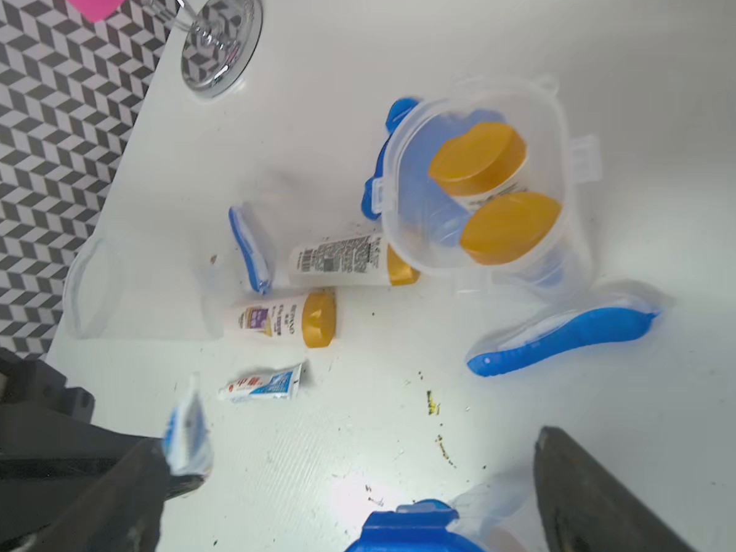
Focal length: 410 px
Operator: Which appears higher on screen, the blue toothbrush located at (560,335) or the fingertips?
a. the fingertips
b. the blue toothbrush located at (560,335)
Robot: b
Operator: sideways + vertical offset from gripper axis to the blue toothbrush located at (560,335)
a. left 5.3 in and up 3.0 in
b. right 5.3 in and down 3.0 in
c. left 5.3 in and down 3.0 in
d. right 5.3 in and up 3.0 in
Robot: b
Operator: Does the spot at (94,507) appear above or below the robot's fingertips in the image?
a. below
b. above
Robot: a
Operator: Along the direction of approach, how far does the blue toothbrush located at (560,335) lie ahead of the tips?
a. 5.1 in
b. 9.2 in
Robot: a
